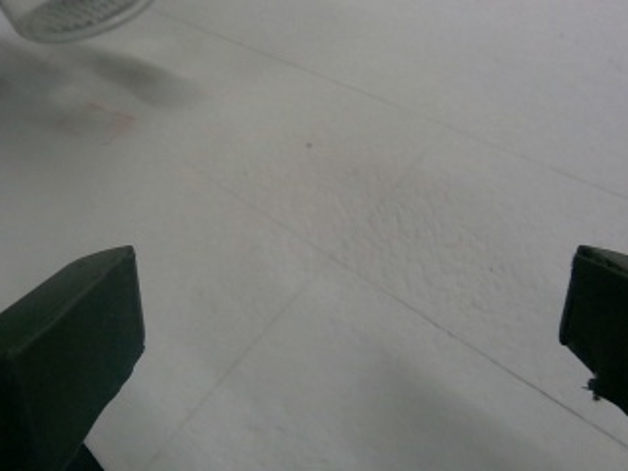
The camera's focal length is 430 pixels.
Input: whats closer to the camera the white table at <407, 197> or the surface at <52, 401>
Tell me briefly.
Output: It looks like the surface at <52, 401> is nearer.
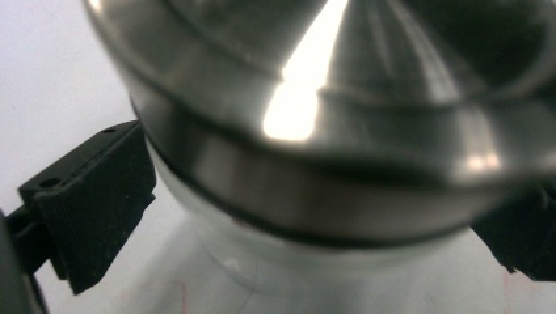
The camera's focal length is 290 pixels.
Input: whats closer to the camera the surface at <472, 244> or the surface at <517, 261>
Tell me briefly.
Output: It looks like the surface at <517, 261> is nearer.
